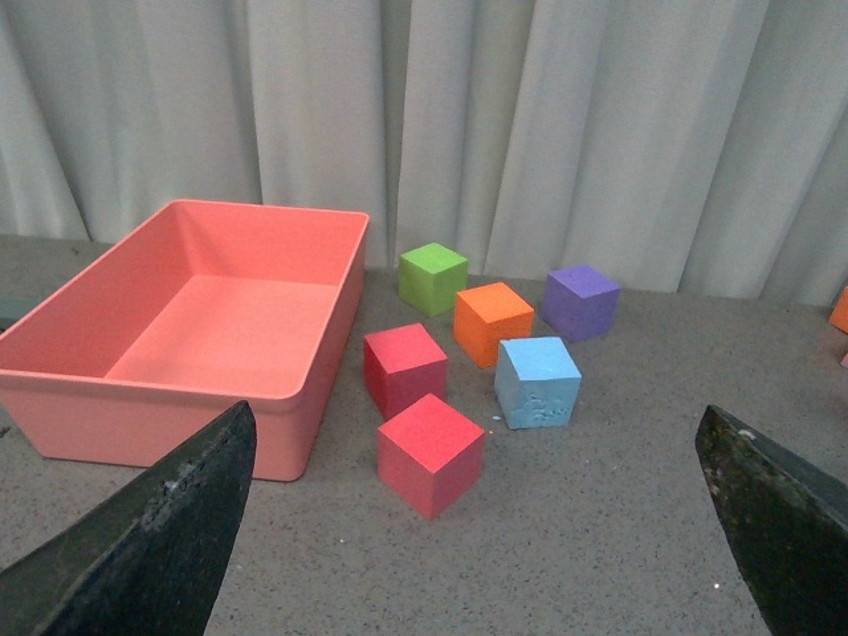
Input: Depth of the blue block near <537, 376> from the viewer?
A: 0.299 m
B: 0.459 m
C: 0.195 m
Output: B
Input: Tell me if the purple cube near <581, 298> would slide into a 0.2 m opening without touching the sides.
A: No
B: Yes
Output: B
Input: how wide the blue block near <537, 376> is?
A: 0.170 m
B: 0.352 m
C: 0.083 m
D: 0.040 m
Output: C
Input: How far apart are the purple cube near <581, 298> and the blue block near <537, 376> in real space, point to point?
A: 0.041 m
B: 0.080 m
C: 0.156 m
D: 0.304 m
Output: C
